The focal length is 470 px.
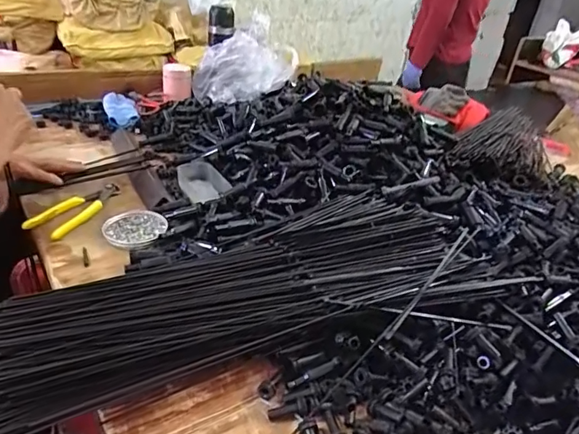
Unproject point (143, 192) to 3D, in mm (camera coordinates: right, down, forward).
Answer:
(-242, -41, 775)

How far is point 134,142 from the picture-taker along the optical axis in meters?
0.979

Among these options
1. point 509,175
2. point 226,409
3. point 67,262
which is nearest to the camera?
point 226,409

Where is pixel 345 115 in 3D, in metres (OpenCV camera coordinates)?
(0.102, -0.184, 0.852)

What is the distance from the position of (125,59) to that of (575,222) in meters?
1.884

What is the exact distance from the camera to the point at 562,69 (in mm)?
2031

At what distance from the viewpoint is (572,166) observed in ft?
3.530

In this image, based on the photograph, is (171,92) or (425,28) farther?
(425,28)

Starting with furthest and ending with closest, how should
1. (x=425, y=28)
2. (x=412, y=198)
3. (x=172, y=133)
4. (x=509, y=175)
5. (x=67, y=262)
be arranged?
(x=425, y=28) → (x=172, y=133) → (x=509, y=175) → (x=412, y=198) → (x=67, y=262)

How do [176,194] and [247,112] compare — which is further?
[247,112]

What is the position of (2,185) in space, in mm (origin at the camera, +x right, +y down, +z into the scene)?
(-474, -52, 771)

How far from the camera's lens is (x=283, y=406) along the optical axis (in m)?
0.462

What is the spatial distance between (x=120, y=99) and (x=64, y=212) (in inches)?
17.47

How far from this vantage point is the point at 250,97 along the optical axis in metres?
1.092

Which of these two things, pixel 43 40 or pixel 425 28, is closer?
pixel 425 28

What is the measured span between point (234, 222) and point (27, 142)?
1.653 ft

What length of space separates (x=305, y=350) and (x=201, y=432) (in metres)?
0.139

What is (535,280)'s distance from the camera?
570 millimetres

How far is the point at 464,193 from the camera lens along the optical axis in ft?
2.582

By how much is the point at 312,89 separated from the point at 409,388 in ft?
2.072

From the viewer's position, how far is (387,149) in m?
0.826

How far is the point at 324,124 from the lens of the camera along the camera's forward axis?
847 mm

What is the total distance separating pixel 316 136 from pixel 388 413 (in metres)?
0.512
